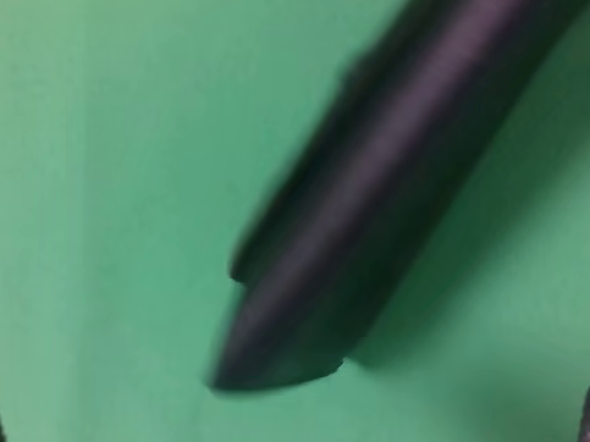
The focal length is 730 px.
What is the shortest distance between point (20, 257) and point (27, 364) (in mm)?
42

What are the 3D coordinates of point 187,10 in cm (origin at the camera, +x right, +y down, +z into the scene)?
(-3.3, -6.4, 22.6)

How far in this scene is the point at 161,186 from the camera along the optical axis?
0.242m

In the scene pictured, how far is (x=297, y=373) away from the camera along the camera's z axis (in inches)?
8.67

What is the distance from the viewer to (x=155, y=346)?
0.256 m

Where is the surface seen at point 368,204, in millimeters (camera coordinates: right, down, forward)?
(18, -4, 184)

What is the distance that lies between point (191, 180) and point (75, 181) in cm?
4.1

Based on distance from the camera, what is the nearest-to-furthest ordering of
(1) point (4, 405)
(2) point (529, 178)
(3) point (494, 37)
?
(3) point (494, 37), (2) point (529, 178), (1) point (4, 405)

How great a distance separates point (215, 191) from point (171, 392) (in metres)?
0.076

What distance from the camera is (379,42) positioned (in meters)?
0.215

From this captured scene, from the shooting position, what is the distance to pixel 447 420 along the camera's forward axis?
0.796 feet

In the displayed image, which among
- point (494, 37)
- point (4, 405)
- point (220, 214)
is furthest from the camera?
point (4, 405)

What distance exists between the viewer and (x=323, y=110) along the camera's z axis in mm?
226

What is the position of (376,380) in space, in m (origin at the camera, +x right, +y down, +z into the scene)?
(0.027, 0.053, 0.244)

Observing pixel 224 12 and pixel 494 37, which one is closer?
pixel 494 37

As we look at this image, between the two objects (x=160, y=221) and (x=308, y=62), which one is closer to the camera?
(x=308, y=62)

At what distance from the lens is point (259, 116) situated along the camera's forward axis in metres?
0.230

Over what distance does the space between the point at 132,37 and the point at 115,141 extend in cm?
3.4

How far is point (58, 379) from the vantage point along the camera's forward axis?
0.267m

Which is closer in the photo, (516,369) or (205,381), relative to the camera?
(516,369)

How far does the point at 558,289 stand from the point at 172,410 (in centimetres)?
13.6

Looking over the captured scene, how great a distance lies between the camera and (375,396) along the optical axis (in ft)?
0.805

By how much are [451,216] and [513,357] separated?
0.160 ft
